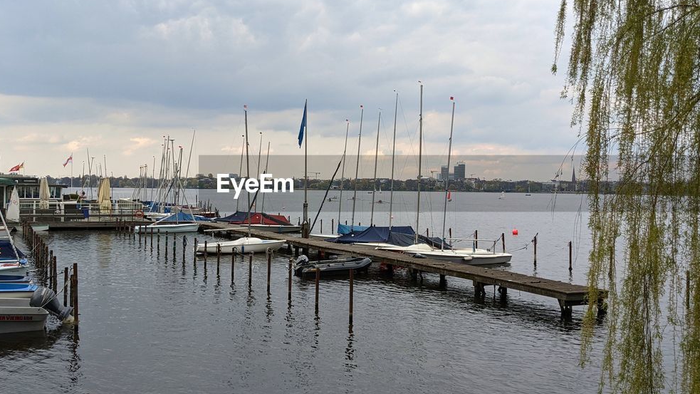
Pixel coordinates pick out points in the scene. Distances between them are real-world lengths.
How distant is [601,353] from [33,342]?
2133 cm

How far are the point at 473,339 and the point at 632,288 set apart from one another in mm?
17098

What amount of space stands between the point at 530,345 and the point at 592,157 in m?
17.2

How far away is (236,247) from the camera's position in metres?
52.9

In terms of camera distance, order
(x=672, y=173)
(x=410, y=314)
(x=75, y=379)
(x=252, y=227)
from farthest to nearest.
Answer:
(x=252, y=227), (x=410, y=314), (x=75, y=379), (x=672, y=173)

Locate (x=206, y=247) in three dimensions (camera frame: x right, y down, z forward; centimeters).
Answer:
(-1049, 368, 4608)

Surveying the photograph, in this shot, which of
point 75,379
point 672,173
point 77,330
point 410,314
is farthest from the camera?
point 410,314

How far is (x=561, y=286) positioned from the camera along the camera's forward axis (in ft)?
99.6

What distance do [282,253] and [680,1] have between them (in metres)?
49.2

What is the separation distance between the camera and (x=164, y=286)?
126ft

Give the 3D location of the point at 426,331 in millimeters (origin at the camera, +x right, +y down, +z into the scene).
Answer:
(3249, 5754, 27372)

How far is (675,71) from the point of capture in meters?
8.77

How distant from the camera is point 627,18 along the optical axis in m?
9.48

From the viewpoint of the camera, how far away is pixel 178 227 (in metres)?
71.1

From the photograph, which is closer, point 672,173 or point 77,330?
point 672,173

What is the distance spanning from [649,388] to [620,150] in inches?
144

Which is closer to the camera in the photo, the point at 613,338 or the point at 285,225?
the point at 613,338

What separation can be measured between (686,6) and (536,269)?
43905 millimetres

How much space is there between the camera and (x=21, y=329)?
24.6 m

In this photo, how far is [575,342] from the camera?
25.8 metres

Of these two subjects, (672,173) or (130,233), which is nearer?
(672,173)

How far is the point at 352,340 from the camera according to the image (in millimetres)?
25422

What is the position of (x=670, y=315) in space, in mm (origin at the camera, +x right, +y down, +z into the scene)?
(5303, 1956, 10688)
